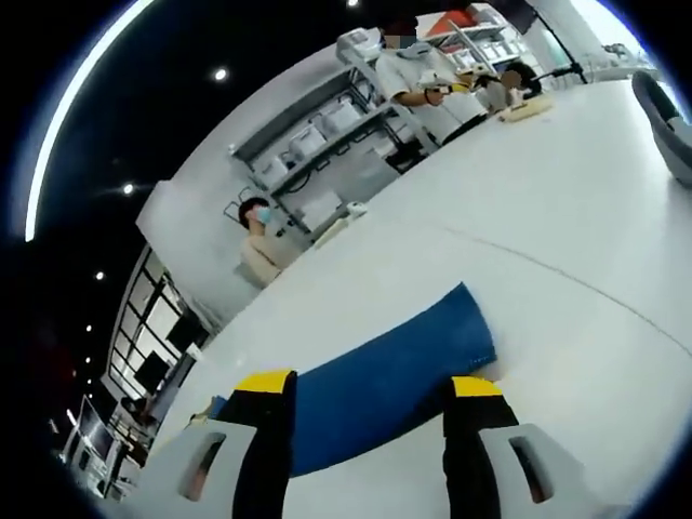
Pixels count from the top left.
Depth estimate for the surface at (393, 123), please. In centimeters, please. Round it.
225
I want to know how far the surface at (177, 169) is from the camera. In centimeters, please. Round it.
205
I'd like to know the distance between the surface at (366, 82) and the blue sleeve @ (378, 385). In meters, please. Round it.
3.05
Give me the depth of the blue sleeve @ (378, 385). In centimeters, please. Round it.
15
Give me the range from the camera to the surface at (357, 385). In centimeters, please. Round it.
17
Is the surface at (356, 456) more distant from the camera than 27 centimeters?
no
